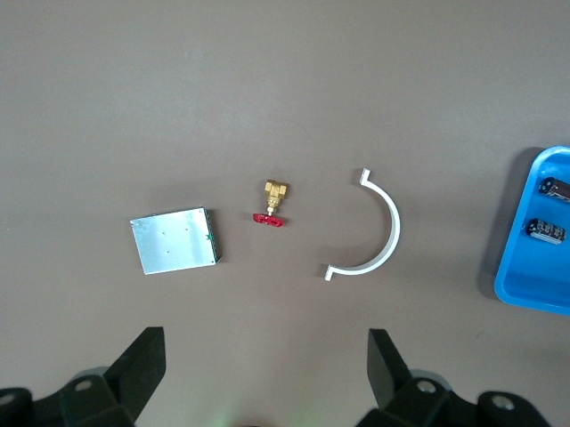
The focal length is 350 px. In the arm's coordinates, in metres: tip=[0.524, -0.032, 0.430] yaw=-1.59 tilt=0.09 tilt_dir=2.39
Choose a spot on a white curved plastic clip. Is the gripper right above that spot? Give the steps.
White curved plastic clip: at (378, 260)
Spot straight below the gripper: (297, 214)
Error right in the picture: about 0.135 m
Error up in the picture: about -0.076 m
Picture right, in the arm's axes = (cos(yaw), sin(yaw)) = (cos(-1.59), sin(-1.59)) = (-0.019, -1.000)
Picture up, in the arm's axes = (-sin(yaw), cos(yaw)) = (1.000, -0.019)
Move = error right * picture right + error up * picture up = 0.135 * (-0.019, -1.000) + (-0.076) * (1.000, -0.019) = (-0.079, -0.134) m
New position = tip + move = (0.524, -0.032) + (-0.079, -0.134) = (0.445, -0.166) m
Length of the move = sqrt((-0.079)^2 + (-0.134)^2) = 0.156 m
Lined up (within 0.02 m)? 0.156 >= 0.02, so no
